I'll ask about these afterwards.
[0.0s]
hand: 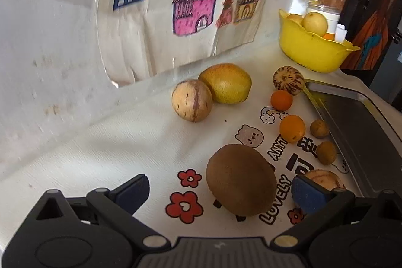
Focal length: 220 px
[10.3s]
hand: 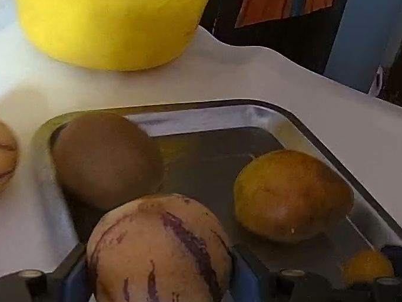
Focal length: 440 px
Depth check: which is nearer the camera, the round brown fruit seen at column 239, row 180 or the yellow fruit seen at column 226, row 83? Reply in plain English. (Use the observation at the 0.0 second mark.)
Of the round brown fruit seen at column 239, row 180 and the yellow fruit seen at column 226, row 83, nearest the camera position is the round brown fruit.
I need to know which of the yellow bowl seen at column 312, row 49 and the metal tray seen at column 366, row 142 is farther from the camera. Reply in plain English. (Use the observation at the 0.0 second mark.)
Comparing the metal tray seen at column 366, row 142 and the yellow bowl seen at column 312, row 49, the more distant object is the yellow bowl.
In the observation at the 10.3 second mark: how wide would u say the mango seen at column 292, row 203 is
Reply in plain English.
From the image, the width of the mango seen at column 292, row 203 is estimated at 0.055 m.
